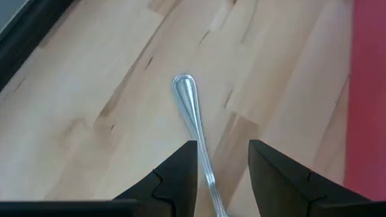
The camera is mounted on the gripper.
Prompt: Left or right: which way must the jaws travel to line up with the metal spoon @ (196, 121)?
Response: left

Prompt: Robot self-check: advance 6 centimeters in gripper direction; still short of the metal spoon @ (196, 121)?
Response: yes

